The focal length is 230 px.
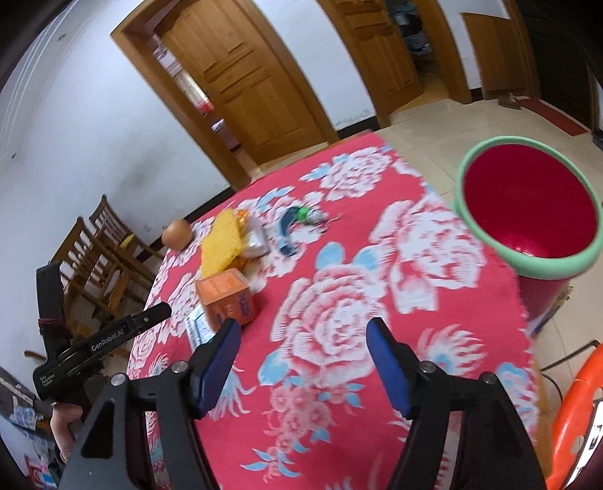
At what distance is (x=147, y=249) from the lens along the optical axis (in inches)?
71.62

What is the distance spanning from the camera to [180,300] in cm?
34.5

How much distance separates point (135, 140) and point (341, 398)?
219.4cm

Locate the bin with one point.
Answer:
(528, 205)

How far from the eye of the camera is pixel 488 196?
0.296m

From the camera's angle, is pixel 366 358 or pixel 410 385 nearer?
pixel 410 385

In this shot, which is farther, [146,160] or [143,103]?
[146,160]

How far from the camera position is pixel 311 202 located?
1.063ft

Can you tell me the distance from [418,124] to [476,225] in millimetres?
1668

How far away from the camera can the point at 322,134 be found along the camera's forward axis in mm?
1739

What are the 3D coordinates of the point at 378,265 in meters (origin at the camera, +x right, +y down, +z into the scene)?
(0.071, 0.003, 0.208)

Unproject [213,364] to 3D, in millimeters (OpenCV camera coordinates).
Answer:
(-35, 41, 82)

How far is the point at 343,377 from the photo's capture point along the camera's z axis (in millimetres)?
161

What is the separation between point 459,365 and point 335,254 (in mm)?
163

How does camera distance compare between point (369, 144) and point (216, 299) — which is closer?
point (216, 299)

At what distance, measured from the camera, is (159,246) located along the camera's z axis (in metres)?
2.258

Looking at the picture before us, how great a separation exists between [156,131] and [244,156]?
1.215 m

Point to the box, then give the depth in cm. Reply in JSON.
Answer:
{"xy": [226, 296], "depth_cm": 20.7}

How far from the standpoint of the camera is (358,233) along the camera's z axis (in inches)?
9.66
